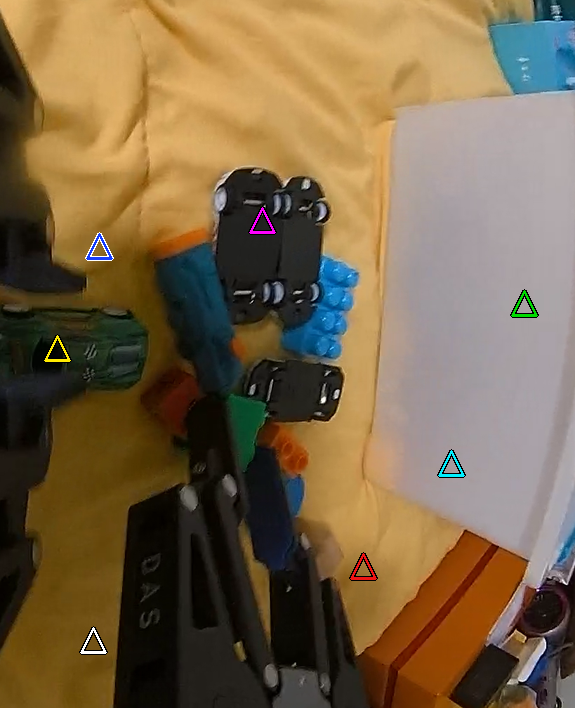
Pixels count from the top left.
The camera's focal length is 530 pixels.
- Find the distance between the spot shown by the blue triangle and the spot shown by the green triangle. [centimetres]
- About 20.0 centimeters apart.
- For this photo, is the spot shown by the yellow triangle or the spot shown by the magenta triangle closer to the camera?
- Should be the spot shown by the yellow triangle.
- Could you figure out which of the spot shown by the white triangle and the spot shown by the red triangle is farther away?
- The spot shown by the red triangle lies farther out.
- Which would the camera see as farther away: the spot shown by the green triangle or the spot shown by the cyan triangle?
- That's the spot shown by the cyan triangle.
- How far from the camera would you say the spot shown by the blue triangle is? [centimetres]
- 17.9 centimeters from the camera.
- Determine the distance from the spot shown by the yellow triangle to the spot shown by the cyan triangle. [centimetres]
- Just about 23.3 centimeters.
